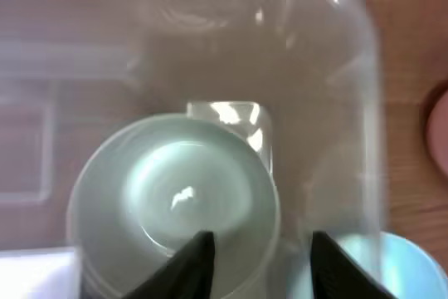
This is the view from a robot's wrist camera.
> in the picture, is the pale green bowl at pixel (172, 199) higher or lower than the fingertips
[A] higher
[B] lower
[A] higher
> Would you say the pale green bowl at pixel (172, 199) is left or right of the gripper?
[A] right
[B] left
[B] left
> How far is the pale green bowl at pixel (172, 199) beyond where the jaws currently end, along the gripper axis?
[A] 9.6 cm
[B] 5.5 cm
[A] 9.6 cm
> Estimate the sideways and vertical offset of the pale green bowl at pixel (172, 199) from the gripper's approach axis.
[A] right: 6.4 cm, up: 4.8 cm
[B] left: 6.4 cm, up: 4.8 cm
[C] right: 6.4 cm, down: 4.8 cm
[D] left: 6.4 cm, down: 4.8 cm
[D] left: 6.4 cm, down: 4.8 cm
